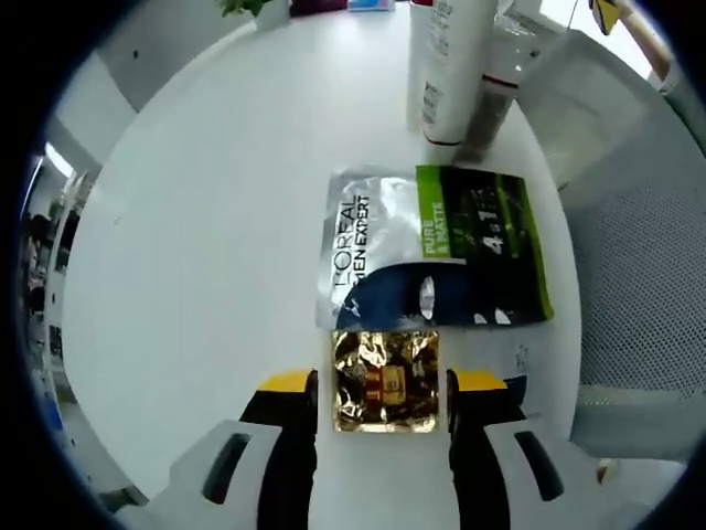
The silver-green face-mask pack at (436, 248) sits 6 inches from the camera.
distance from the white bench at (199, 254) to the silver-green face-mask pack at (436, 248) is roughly 7 inches
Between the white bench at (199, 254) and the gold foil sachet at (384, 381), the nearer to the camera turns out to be the gold foil sachet.
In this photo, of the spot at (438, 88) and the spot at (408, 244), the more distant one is the spot at (408, 244).
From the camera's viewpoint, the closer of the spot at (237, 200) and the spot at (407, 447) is the spot at (407, 447).
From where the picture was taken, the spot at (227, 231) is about 6 inches away.
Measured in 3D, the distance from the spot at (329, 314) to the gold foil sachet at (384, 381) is 2 inches.
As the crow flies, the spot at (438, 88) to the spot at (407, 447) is 8 inches.
